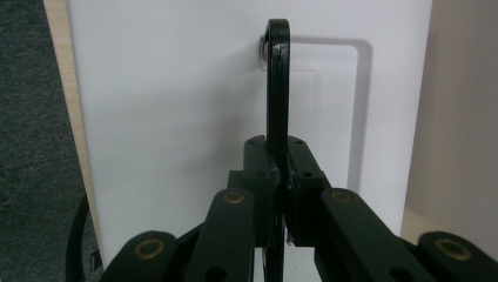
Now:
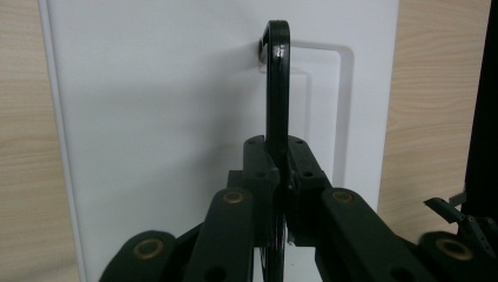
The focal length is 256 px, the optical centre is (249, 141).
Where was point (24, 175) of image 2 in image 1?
hidden
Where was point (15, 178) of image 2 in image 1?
hidden
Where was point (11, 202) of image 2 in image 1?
hidden
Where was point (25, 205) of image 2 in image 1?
hidden
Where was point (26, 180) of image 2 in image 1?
hidden
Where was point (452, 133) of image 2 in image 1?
out of view
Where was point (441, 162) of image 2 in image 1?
out of view
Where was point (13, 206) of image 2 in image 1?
hidden
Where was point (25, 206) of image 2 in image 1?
hidden
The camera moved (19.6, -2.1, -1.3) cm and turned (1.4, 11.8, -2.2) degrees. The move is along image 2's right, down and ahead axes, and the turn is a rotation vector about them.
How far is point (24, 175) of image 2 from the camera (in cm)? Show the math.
Same point in image 1: hidden, so can't triangulate
Depth by eye ≈ 22.1 cm
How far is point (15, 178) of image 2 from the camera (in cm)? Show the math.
Same point in image 1: hidden, so can't triangulate
Depth by eye ≈ 22.0 cm
